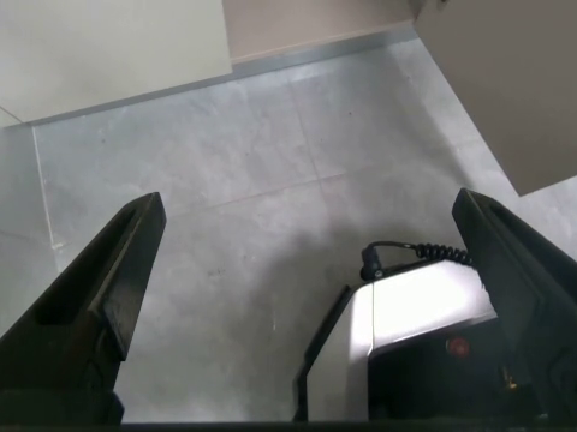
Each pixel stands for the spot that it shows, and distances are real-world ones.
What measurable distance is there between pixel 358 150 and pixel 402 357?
1.571 ft

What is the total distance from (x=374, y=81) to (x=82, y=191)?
2.248 feet

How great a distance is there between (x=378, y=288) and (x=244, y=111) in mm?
512

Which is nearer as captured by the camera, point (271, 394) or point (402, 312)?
point (402, 312)

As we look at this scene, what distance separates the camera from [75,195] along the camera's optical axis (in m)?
0.82

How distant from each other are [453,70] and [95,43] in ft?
2.12

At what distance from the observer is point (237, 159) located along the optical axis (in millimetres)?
856

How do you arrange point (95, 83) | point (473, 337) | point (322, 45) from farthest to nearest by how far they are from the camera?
point (322, 45) > point (95, 83) > point (473, 337)

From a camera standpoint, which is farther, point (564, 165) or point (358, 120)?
point (358, 120)

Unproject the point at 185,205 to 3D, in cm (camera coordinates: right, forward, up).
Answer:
(-21.9, 83.3, 2.2)

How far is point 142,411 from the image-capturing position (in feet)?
2.50

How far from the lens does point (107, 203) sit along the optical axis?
81.5cm

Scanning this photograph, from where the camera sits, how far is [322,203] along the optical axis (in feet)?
2.80

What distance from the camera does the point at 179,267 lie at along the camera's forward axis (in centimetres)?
81.0

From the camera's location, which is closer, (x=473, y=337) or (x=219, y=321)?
(x=473, y=337)

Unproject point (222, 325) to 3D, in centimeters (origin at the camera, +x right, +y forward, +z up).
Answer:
(-13.4, 79.9, -22.5)

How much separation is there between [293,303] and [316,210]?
20.1cm

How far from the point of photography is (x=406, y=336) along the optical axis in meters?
0.55

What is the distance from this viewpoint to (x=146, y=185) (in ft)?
2.70

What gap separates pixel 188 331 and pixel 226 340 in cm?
8.0

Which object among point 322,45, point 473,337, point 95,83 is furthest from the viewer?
point 322,45

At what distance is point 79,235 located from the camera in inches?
31.55

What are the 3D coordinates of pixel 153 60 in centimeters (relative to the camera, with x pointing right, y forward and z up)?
(-22.6, 65.3, 26.0)
